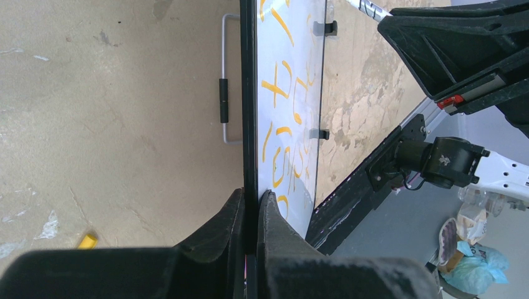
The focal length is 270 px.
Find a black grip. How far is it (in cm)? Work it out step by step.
Position in the image: (223, 81)
Edge pixels: (223, 78), (224, 122)
Size in the image = sqrt((224 - 223)**2 + (122 - 78)**2) = 44 px
Physical size ~ 5.4 cm
Distance = focal length * physical size / size in the image = 270 * 5.4 / 44 = 33.1 cm
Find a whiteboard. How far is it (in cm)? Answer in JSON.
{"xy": [289, 18], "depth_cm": 16.0}
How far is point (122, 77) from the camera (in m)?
0.26
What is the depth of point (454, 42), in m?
0.20
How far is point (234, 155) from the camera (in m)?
0.36
